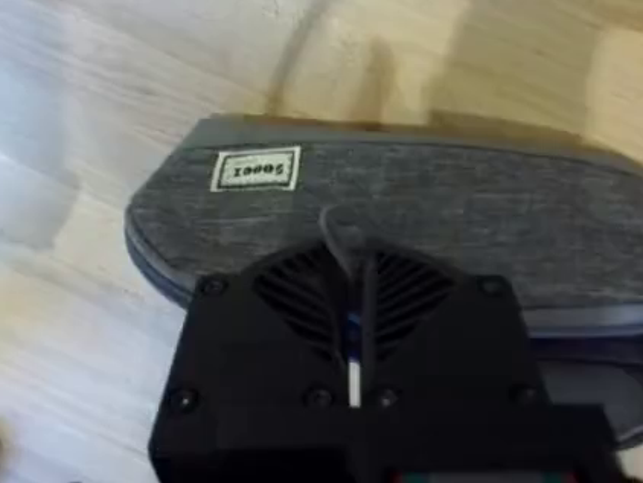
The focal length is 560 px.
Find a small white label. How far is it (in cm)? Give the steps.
Position in the image: (255, 169)
Endpoints: (215, 170), (297, 168)
Apparent size = √((297 − 215)² + (170 − 168)²) = 82 px
True size ≈ 3.4 cm
Distance from the camera = focal length × true size / apparent size = 560 × 3.4 / 82 = 23.2 cm
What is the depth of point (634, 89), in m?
0.238
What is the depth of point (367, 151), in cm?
23.0
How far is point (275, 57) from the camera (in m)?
0.258
